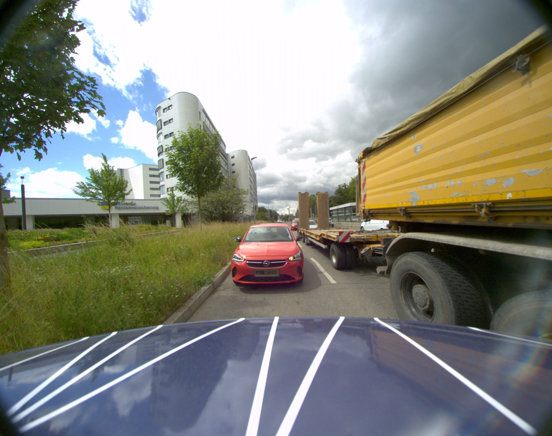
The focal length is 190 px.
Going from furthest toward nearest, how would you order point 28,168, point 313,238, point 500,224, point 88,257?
point 313,238 → point 88,257 → point 28,168 → point 500,224

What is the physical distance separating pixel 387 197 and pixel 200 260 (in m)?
4.71

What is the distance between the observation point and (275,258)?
13.9 ft

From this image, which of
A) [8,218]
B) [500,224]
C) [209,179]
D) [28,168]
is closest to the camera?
[500,224]

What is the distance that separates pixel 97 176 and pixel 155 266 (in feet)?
52.0

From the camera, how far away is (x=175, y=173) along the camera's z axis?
10652 mm

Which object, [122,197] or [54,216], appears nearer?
[122,197]

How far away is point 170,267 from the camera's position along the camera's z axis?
5440 mm

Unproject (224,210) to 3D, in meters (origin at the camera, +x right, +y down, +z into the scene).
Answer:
(-5.34, -0.96, 19.53)

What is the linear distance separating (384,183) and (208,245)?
20.8 feet

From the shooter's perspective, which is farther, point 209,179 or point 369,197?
point 209,179

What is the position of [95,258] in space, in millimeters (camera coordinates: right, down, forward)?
(-4913, 1036, 5240)

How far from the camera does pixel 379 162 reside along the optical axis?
2853 millimetres

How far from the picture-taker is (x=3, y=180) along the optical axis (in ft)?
42.9

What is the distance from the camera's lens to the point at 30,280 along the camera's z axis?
12.4 feet

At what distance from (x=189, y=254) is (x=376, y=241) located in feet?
18.6

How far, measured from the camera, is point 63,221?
39774 mm

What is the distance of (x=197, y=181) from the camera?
37.5 feet

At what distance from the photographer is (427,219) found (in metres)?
2.08

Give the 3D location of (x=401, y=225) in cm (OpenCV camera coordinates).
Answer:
(155, 7, 240)

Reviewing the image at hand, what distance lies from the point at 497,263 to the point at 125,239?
8725 millimetres

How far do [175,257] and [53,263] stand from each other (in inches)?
132

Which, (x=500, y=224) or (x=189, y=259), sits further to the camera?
(x=189, y=259)
